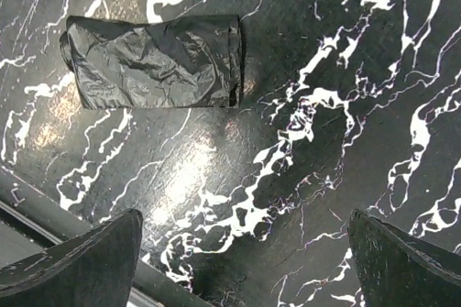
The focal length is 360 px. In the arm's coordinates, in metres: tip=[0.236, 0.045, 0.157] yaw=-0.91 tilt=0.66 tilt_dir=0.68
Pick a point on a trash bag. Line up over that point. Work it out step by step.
Trash bag: pixel (180, 62)
Where the gripper would land: (251, 157)
Offset right in the image ≈ -0.046 m
Offset up in the image ≈ 0.073 m
Image right, in the arm's axes = (cos(yaw), sin(yaw)) = (cos(-0.91), sin(-0.91)) = (0.614, -0.790)
Image up, in the arm's axes = (-sin(yaw), cos(yaw)) = (0.790, 0.614)
Move = offset right × image right + offset up × image up = -0.046 × (0.614, -0.790) + 0.073 × (0.790, 0.614) = (0.029, 0.081) m
Target = tip + move = (0.236, 0.045) + (0.029, 0.081) = (0.265, 0.126) m
Distance to move = √(0.029² + 0.081²) = 0.086 m
Lined up already (within 0.02 m)? 0.086 ≥ 0.02, so no
